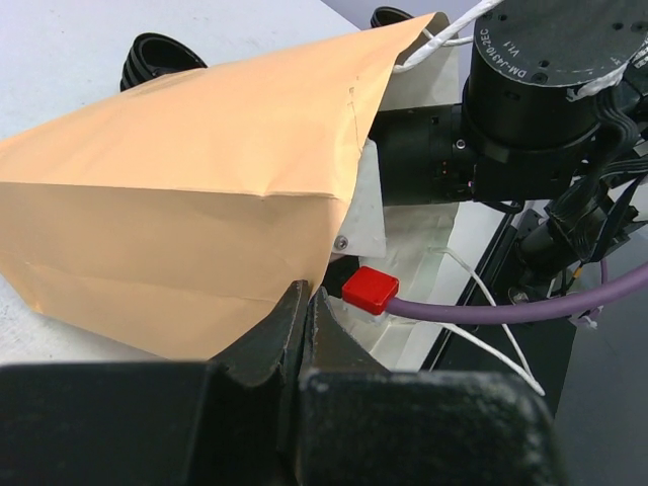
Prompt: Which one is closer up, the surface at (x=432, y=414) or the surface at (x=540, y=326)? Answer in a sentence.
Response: That's the surface at (x=432, y=414).

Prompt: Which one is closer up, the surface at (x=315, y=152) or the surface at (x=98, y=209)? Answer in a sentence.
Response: That's the surface at (x=315, y=152).

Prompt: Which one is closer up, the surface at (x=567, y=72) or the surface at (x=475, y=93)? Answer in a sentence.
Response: That's the surface at (x=567, y=72).

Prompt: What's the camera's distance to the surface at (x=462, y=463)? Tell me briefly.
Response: Close to 2.9 cm.

